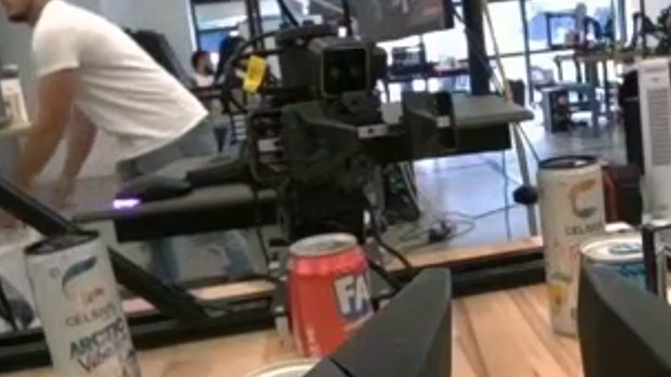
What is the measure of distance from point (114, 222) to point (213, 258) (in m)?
0.19

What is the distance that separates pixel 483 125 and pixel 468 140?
37 mm

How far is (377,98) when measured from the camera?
25.29 inches

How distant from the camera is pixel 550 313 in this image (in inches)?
25.53

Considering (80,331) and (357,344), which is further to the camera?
(80,331)

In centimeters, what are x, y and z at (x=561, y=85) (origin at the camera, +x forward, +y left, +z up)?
(521.8, -170.1, 77.4)

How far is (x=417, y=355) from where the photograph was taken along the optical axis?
0.246ft

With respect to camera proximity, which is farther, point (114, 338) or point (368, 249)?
point (368, 249)

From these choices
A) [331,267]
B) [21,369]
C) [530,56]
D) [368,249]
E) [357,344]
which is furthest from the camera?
[530,56]

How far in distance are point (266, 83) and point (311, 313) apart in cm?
22.7

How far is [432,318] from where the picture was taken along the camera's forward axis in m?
0.09

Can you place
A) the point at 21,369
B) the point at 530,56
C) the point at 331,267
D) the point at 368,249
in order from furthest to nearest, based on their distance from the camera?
the point at 530,56
the point at 21,369
the point at 368,249
the point at 331,267

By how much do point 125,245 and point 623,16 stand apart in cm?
478.9

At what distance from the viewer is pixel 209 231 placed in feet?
4.01

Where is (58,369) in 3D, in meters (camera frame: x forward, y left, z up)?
(0.586, 0.204, -0.136)

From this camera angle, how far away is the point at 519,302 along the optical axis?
729mm

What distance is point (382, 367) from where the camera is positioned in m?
0.07

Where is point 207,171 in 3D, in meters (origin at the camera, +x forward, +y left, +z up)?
(1.322, 0.218, 0.030)

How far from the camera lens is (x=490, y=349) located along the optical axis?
2.077 feet

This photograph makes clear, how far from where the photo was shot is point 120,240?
48.89 inches

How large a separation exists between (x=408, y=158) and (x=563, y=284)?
175 mm

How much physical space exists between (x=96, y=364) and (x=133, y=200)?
2.336 feet

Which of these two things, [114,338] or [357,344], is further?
[114,338]
